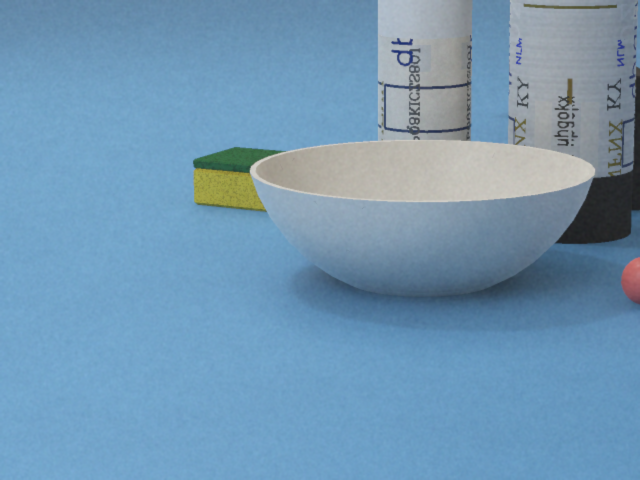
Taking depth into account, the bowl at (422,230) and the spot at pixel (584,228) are 0.204 metres apart.
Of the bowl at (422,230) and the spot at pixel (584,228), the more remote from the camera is the spot at pixel (584,228).
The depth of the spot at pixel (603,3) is 1.072 metres.
